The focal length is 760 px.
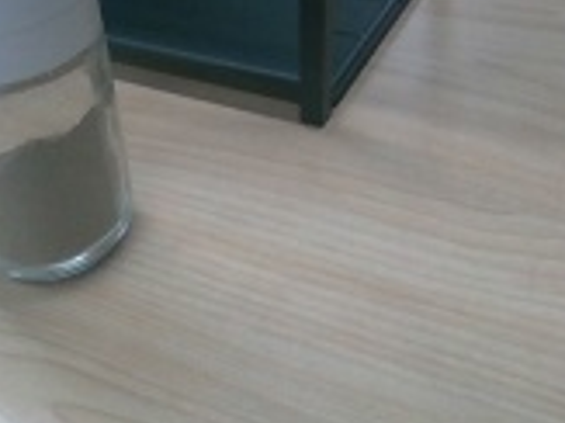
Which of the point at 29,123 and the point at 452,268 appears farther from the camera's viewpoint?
the point at 452,268

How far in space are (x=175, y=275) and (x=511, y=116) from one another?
165 millimetres

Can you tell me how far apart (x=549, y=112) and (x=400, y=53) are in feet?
0.25

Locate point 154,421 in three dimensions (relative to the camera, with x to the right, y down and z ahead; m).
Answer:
(-0.038, 0.061, 0.227)

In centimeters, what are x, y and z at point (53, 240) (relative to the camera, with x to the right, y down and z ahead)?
(-7.5, 1.0, 24.3)

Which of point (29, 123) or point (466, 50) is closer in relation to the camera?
point (29, 123)

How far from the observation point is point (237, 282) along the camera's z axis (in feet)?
0.87

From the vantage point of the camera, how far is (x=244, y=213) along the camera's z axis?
0.29m

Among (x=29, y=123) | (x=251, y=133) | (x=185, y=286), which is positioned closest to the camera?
(x=29, y=123)

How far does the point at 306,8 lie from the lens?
28.5 centimetres

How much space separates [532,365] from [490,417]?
2.4 cm

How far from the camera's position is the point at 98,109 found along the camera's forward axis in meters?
0.23

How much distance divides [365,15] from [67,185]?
199 mm

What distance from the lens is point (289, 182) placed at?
0.30 metres

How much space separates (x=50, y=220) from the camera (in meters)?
0.24

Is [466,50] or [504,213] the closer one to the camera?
[504,213]

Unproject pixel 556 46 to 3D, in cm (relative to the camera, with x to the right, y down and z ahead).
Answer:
(13.1, -8.0, 37.4)

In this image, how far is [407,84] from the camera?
1.169ft

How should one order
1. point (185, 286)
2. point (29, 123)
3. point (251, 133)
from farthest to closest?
1. point (251, 133)
2. point (185, 286)
3. point (29, 123)

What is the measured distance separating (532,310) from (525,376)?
26 millimetres

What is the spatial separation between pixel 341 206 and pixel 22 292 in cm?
12.2

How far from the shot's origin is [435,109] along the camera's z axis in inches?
13.46

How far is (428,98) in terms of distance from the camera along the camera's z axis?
0.35 m
